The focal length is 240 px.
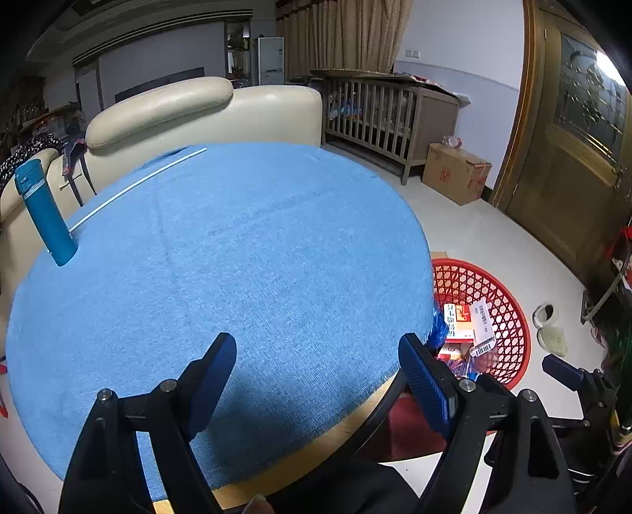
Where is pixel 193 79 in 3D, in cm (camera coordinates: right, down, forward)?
(-39.9, -62.9, 53.5)

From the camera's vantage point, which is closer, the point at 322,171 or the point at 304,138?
the point at 322,171

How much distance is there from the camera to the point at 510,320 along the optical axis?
0.997ft

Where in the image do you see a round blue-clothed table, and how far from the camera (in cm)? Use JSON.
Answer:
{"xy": [237, 257], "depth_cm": 29.1}

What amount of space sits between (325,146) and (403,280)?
262.0 cm

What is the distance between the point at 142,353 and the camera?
0.624 ft

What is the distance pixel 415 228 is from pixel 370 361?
0.229 m

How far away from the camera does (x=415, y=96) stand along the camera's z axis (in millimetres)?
1322

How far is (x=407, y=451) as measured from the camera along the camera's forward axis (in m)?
0.270

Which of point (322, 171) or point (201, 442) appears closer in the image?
point (201, 442)

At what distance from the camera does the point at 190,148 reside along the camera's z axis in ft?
2.110

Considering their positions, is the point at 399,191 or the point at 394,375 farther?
the point at 399,191

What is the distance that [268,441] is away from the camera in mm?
149

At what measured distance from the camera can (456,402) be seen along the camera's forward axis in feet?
0.205

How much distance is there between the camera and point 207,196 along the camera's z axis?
40.9cm

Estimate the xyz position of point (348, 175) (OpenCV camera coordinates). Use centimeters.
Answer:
(7.0, -19.8, 47.2)

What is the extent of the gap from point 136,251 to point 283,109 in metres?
0.710

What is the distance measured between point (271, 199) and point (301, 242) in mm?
127

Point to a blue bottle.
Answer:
(46, 214)
